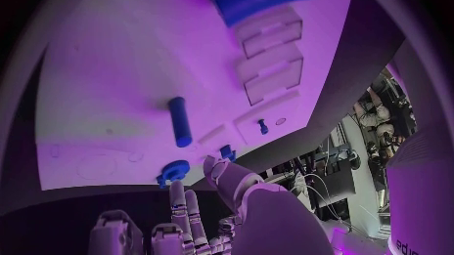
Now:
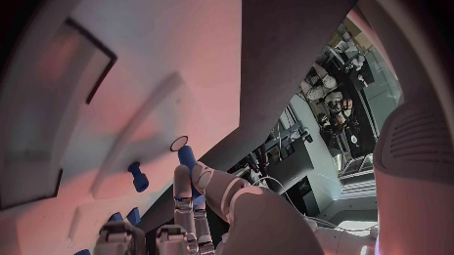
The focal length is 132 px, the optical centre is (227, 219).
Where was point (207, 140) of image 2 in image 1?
[288, 127]
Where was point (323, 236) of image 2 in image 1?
[351, 241]
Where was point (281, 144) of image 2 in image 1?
[328, 159]
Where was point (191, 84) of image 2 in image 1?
[298, 96]
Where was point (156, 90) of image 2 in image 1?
[288, 92]
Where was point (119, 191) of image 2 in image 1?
[241, 131]
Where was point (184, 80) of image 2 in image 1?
[297, 93]
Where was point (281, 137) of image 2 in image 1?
[329, 153]
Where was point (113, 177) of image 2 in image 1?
[249, 119]
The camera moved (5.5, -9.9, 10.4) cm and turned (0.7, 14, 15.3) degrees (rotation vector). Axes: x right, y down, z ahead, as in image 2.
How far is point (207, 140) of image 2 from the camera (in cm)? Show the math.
In image 1: (288, 127)
Lens distortion: too large to triangulate
Depth ≈ 18.3 cm
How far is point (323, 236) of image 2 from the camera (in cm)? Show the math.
In image 1: (351, 241)
Lens distortion: too large to triangulate
Depth ≈ 38.1 cm
